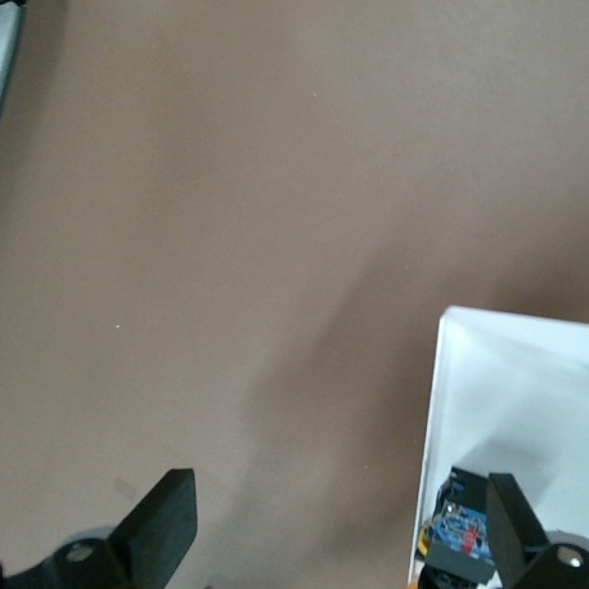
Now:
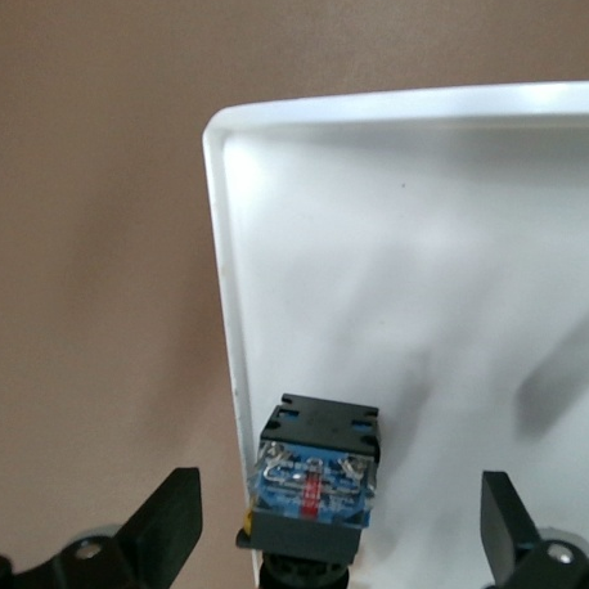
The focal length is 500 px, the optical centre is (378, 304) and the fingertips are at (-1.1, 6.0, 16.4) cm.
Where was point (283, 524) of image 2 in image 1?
[449, 552]
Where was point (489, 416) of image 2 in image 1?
out of view
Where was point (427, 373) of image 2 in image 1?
[549, 471]
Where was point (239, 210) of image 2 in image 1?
[451, 357]
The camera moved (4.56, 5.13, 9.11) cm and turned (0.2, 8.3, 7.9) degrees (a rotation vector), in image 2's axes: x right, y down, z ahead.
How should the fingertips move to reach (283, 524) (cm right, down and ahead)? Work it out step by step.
In image 1: (449, 552)
Lens distortion: small
Corrected for the turn = (449, 552) rotated by (-0.2, -8.3, -7.9) degrees = (409, 543)
Parallax in x = 409 - 283 = 126 px
Pixels from centre = 409 - 378 = 31 px
Depth = (focal length * move right - pixels from centre * move ahead) / parallax = (500 * 4.56 - 31 * 9.11) / 126 = (2280 - 282.41) / 126 = 1997.59 / 126 = 15.9 cm
Right of the camera = (x - centre x) * depth / focal length = (283 - 378) * 15.9 / 500 = -3.0 cm
Down from the camera = (y - centre y) * depth / focal length = (524 - 304) * 15.9 / 500 = 7.0 cm
Offset = (right, down, depth) - fingertips = (-3.0, 7.0, 15.9) - (-1.1, 6.0, 16.4) = (-1.9, 1.0, -0.5) cm
Would closing now pinch that exact spot? yes
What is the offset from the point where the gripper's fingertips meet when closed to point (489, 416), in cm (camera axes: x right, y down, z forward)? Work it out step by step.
In image 1: out of view, so can't triangulate
Depth: about 18.2 cm
Right of the camera = (x - centre x) * depth / focal length = (489 - 378) * 18.2 / 500 = 4.0 cm
Down from the camera = (y - centre y) * depth / focal length = (416 - 304) * 18.2 / 500 = 4.1 cm
Offset = (right, down, depth) - fingertips = (4.0, 4.1, 18.2) - (-1.1, 6.0, 16.4) = (5.1, -1.9, 1.8) cm
Would closing now pinch that exact spot? no
